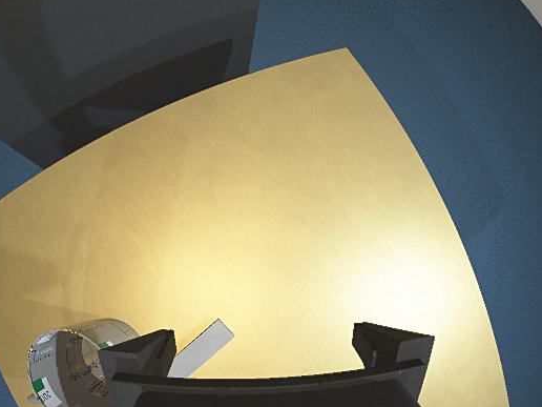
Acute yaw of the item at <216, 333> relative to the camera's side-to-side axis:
43 deg
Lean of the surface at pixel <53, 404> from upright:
1 deg
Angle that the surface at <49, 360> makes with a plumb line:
2 deg
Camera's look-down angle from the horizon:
73 deg
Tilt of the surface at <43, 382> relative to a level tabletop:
89 deg
